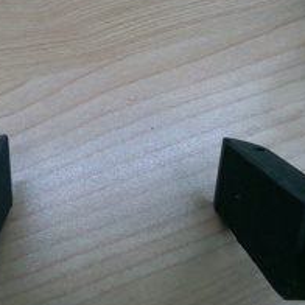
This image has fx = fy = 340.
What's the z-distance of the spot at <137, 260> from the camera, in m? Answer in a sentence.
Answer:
The estimated depth of the spot at <137, 260> from the camera is 0.102 meters.
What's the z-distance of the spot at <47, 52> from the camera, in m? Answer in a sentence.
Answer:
The estimated depth of the spot at <47, 52> from the camera is 0.132 meters.
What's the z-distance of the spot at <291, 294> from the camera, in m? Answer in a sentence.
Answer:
The estimated depth of the spot at <291, 294> from the camera is 0.076 meters.
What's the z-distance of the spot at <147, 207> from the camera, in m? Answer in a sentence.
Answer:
The estimated depth of the spot at <147, 207> from the camera is 0.111 meters.
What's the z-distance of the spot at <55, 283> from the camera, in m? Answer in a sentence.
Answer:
The estimated depth of the spot at <55, 283> from the camera is 0.094 meters.
